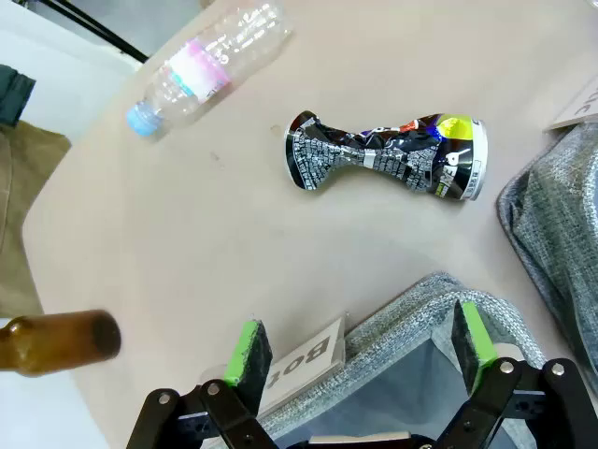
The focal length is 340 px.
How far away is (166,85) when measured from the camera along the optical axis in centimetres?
27.3

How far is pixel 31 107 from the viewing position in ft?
2.691

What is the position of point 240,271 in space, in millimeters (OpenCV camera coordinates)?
(-47, 34, 268)

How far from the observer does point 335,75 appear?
0.261 metres

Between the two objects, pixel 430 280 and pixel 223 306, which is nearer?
pixel 430 280

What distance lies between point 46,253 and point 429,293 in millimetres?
430

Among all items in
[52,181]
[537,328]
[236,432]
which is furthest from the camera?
[52,181]

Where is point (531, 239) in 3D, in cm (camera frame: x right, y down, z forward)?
(15.2, 0.7, 18.7)

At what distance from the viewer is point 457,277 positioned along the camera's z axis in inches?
8.78

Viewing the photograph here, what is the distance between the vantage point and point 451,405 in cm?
20.7

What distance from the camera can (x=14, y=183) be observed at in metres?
0.459

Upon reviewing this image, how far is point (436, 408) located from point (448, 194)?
0.503 ft

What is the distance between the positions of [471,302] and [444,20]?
0.247 m

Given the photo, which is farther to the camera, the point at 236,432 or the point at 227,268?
the point at 227,268

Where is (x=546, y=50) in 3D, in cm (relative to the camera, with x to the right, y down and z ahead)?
(21.8, -15.7, 21.1)

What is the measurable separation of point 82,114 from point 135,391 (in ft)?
3.735

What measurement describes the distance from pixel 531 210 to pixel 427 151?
0.080 meters

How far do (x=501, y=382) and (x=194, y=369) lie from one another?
257 mm

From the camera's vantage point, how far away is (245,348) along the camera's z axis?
12.0 cm

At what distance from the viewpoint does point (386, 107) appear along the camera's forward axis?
24.8 centimetres

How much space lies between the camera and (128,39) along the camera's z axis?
1.232 metres

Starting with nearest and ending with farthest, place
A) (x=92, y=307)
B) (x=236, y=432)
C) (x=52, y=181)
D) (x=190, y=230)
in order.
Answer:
1. (x=236, y=432)
2. (x=190, y=230)
3. (x=92, y=307)
4. (x=52, y=181)
